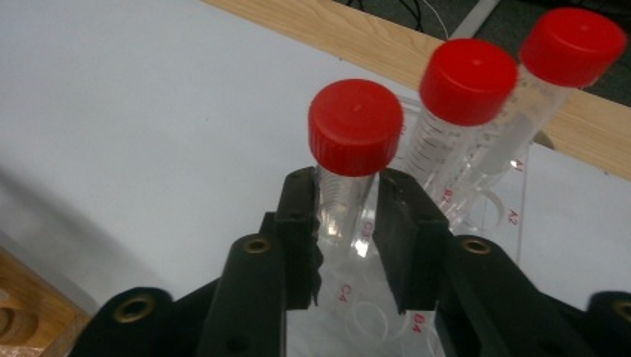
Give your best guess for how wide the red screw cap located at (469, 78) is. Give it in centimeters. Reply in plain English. Best guess: 1.9 centimetres.
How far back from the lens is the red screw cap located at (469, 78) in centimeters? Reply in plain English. It's 7.4 centimetres away.
